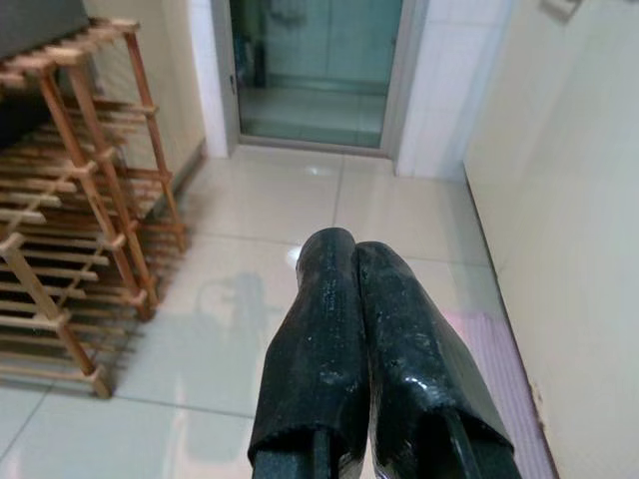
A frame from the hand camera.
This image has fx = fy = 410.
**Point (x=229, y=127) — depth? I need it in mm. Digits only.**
1395

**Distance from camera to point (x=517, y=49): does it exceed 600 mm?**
Yes

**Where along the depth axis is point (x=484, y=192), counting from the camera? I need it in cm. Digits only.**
105.4

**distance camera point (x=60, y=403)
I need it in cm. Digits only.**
79.7

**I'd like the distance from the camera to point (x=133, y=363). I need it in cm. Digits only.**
85.7

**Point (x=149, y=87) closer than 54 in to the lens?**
Yes

